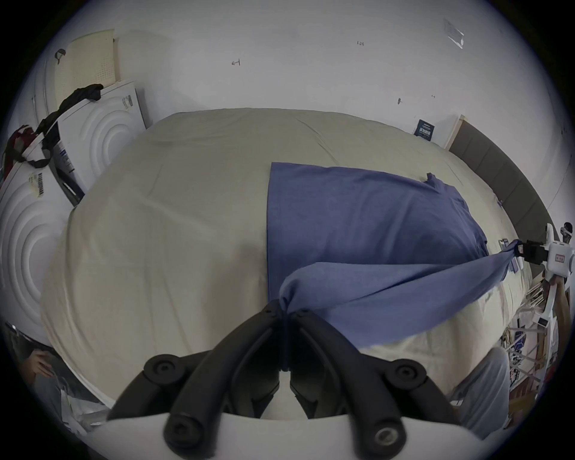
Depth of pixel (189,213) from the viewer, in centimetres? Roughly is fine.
26 centimetres

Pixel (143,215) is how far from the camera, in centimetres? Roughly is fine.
25 centimetres

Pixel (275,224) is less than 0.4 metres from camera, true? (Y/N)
Y

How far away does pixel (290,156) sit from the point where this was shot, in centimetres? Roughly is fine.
38 centimetres

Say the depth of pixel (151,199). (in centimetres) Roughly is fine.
28 centimetres

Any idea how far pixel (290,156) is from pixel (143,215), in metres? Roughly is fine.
0.35 metres

